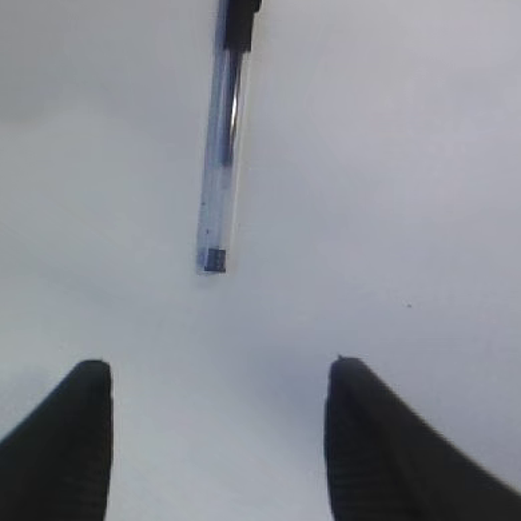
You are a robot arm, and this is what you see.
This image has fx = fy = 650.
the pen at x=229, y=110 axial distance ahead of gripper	14.4 cm.
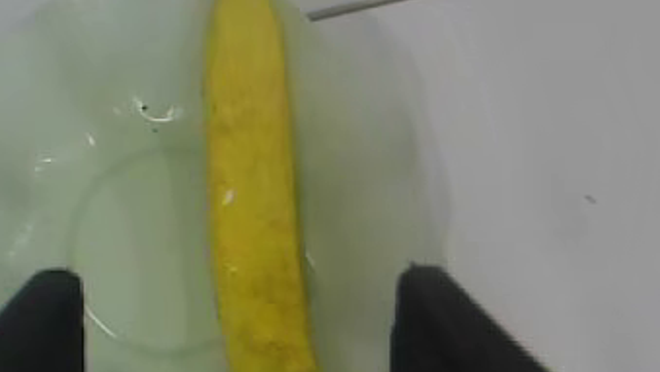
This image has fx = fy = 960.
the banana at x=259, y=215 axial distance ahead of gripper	24.5 cm.
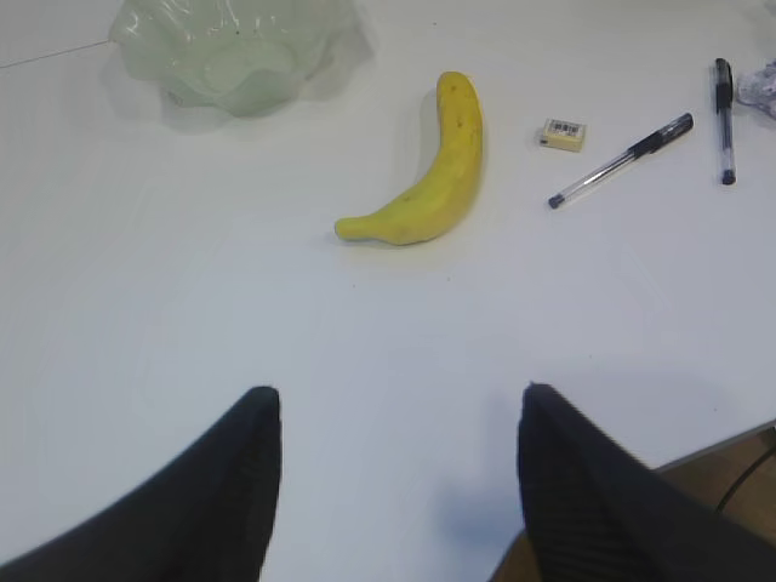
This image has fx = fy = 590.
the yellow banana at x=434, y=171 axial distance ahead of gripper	32.5 cm.
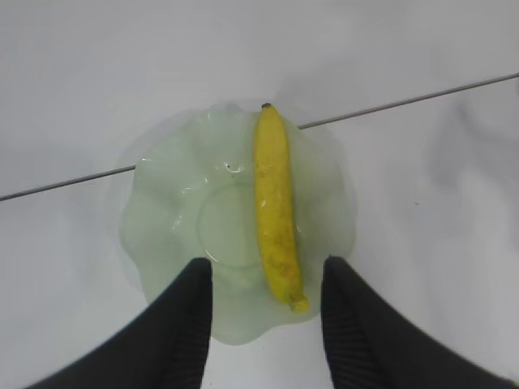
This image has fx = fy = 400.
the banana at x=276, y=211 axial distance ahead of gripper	25.1 cm.
